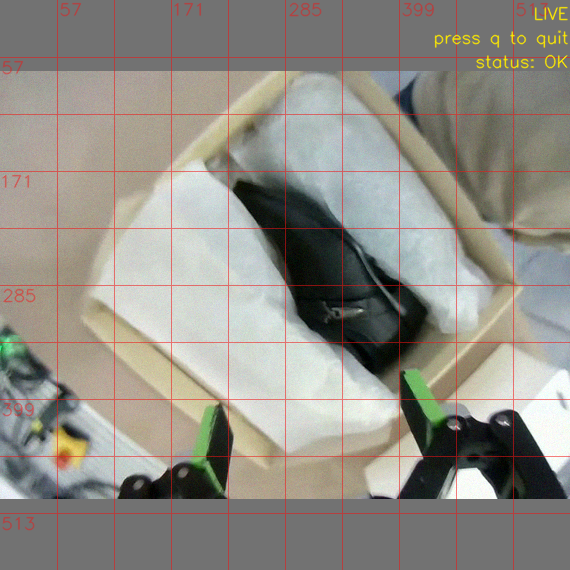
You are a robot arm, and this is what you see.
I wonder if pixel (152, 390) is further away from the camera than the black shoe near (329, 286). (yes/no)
yes
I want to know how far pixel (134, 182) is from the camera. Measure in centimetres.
35
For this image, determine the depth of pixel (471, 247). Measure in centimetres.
34
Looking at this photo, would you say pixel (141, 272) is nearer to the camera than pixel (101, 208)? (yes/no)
yes
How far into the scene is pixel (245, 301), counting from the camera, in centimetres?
30
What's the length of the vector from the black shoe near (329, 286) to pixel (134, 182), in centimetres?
27
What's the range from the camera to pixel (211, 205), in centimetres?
26
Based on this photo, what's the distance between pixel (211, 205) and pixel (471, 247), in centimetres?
29
